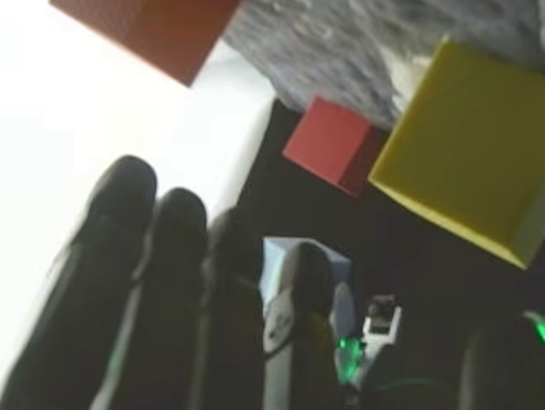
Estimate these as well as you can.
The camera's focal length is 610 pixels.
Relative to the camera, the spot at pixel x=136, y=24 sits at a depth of 320 millimeters.
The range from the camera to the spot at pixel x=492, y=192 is 216 millimeters.
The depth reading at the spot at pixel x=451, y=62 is 226 millimeters.
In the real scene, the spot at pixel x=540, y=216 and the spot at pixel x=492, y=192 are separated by 26 millimeters, point to point.
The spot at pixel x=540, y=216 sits 224 millimeters from the camera.
